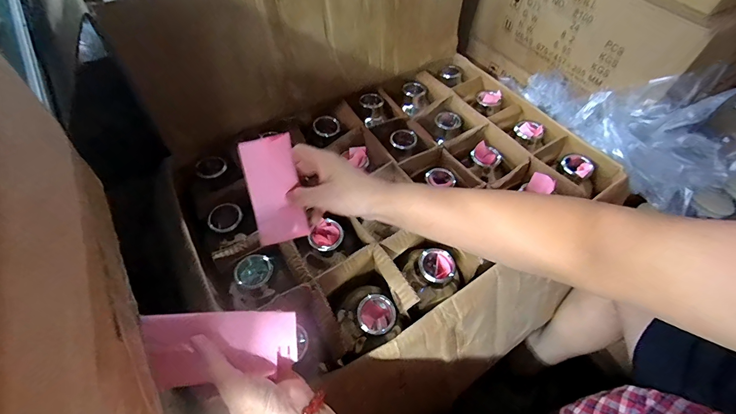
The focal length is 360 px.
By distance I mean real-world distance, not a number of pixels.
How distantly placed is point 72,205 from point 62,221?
0.034m

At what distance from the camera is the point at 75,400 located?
158mm

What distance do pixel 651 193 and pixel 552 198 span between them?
39.6cm

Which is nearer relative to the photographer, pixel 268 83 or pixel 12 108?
pixel 12 108

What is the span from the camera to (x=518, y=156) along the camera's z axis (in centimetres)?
66.1

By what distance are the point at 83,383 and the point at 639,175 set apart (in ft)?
2.503

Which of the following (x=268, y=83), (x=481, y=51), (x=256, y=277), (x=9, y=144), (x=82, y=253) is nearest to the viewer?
(x=9, y=144)

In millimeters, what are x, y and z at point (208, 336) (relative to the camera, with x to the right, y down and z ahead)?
(-148, 119, 331)

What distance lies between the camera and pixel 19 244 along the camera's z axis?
176 mm

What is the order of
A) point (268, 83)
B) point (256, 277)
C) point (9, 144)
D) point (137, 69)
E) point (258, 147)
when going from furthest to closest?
point (268, 83) > point (137, 69) > point (256, 277) > point (258, 147) > point (9, 144)

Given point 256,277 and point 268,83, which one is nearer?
point 256,277

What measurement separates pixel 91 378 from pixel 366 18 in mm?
662

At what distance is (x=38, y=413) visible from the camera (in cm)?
13.6

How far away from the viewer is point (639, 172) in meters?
0.616

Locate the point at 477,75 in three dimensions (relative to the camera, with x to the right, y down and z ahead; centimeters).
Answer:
(23.8, -28.8, 78.3)

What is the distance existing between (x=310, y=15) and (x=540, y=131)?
1.511ft

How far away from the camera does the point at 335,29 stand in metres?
0.640

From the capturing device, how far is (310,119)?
744 mm

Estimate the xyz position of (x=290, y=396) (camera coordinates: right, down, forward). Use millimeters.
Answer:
(-69, 169, 318)

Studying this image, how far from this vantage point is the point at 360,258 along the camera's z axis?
20.01 inches

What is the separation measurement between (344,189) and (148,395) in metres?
0.233

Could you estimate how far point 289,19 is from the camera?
59.5 centimetres

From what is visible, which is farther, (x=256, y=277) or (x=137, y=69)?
(x=137, y=69)
